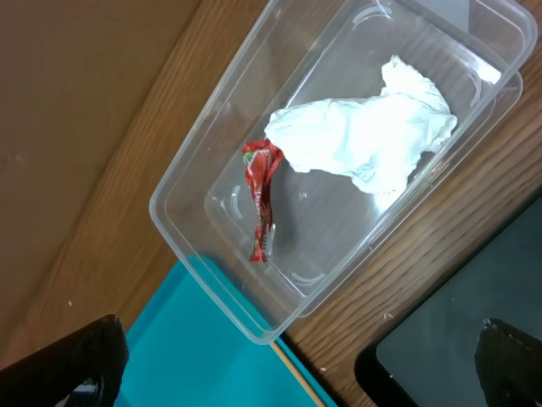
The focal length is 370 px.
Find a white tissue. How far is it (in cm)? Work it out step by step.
Position in the image: (359, 139)
Edges: (295, 171), (445, 101)
Size in the image = sqrt((445 - 295)^2 + (171 - 101)^2) = 166 px
Real size: about 15.9 cm
Depth = focal length * real size / size in the image = 370 * 15.9 / 166 = 35.4 cm
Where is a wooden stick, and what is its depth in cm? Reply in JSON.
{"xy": [286, 362], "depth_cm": 41.9}
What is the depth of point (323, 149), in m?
0.362
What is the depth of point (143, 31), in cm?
44.1
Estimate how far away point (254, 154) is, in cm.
40.0
